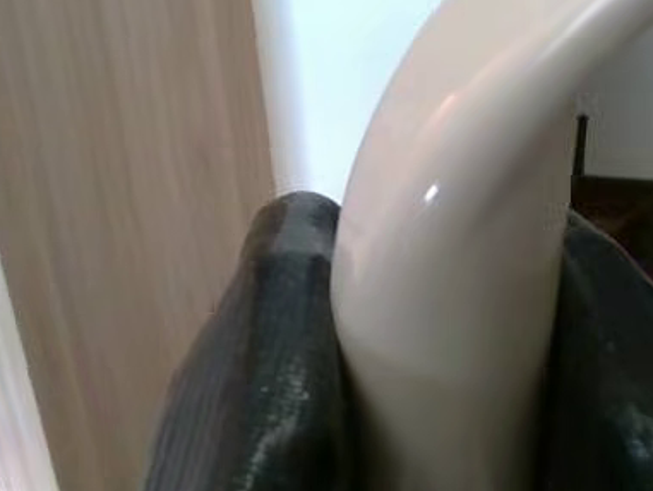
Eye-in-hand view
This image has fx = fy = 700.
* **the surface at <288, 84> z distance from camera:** 108.7 cm
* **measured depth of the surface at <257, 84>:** 110.7 cm
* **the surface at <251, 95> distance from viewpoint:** 110.2 cm
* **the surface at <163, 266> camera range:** 104.2 cm
